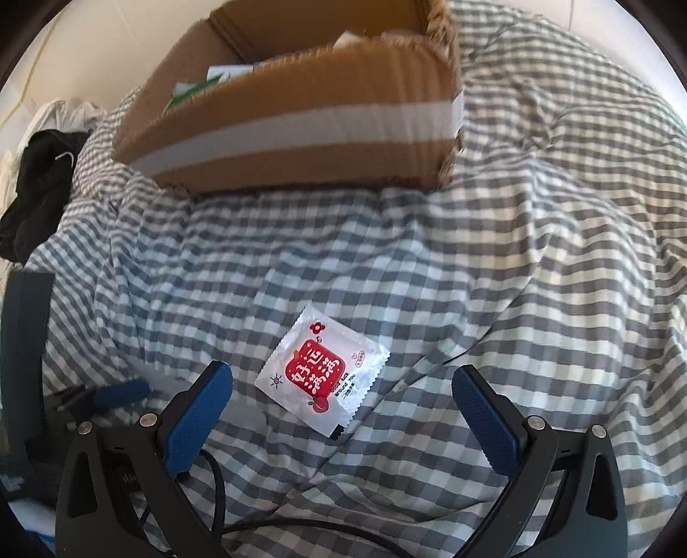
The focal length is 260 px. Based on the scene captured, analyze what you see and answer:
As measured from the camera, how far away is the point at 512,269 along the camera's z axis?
0.577ft

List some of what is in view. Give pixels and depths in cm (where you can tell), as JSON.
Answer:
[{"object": "cardboard box", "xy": [301, 124], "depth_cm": 16.4}, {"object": "red-and-white sachet", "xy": [322, 377]}]

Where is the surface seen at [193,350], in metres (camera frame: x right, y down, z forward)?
(-0.131, 0.055, 0.202)

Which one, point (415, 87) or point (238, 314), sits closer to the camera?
point (415, 87)

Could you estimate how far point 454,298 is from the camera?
17.7 cm

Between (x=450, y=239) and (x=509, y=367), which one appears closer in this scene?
(x=509, y=367)

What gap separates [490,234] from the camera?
19.0 centimetres

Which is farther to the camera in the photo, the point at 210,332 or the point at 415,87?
the point at 210,332

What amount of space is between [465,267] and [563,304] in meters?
0.09

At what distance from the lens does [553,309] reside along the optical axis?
14.9 cm

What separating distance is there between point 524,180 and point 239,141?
24.5 centimetres

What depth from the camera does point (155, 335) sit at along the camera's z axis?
0.698 feet

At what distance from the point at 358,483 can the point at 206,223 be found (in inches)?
10.54

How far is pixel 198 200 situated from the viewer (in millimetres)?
267

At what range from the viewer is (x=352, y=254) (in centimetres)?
21.5

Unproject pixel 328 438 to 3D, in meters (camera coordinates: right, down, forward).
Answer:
(-0.010, 0.105, 0.162)

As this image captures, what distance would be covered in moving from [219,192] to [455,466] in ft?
1.09

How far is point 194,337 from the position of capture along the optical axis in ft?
0.67
